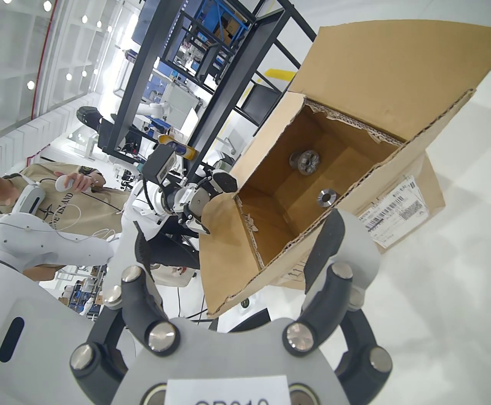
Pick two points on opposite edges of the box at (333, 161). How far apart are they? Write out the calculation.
Actual size ≈ 31.0 cm
Edge pixels: (267, 119), (424, 220)
Apparent size = √((424 − 267)² + (220 − 119)²) = 187 px
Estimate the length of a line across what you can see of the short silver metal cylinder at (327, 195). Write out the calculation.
Actual size ≈ 4.1 cm
Edge pixels: (321, 206), (332, 189)
Apparent size = √((332 − 321)² + (206 − 189)²) = 20 px
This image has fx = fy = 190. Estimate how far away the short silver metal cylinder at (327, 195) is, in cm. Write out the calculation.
Depth = focal length × actual size ÷ apparent size = 190 × 4.1 ÷ 20 = 38.9 cm
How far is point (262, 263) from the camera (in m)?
0.28
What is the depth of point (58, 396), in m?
0.24
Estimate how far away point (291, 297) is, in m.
0.40
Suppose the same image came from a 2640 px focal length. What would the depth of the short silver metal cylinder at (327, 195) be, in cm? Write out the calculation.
Depth = focal length × actual size ÷ apparent size = 2640 × 4.1 ÷ 20 = 541.2 cm
